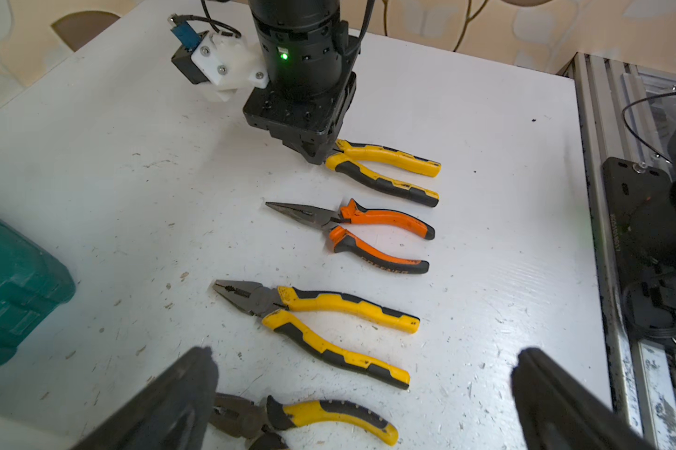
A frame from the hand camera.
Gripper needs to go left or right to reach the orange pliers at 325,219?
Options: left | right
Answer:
left
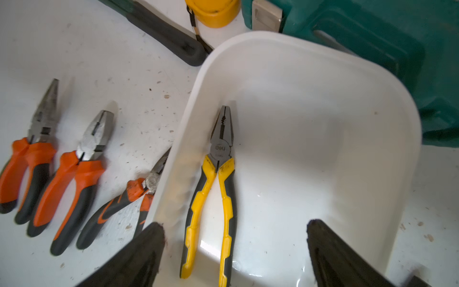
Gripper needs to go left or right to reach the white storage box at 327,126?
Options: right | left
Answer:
right
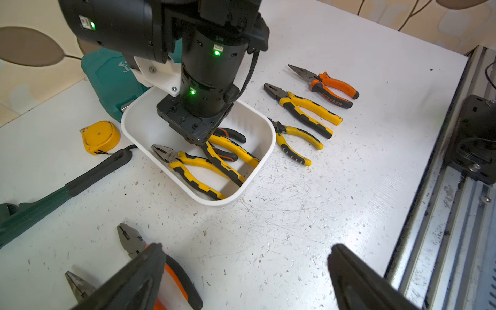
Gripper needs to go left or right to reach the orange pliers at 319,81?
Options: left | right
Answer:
right
